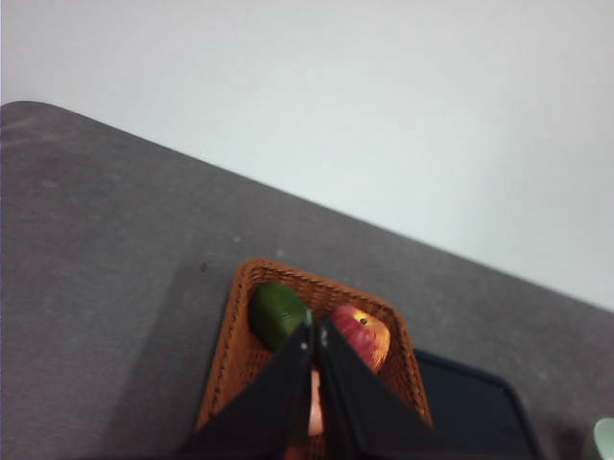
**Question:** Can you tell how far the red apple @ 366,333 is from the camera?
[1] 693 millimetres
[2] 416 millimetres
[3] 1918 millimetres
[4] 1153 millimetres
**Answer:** 2

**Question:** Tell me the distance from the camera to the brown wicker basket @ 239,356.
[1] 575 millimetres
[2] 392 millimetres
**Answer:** 2

